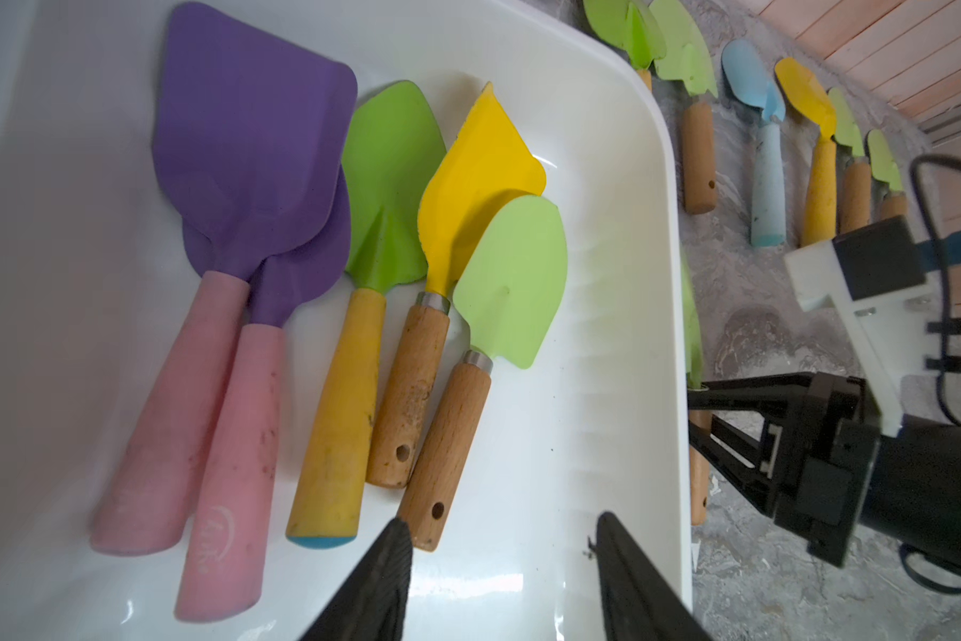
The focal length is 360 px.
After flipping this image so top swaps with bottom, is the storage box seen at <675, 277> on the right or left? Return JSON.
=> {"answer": "right"}
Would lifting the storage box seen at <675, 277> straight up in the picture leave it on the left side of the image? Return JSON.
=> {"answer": "no"}
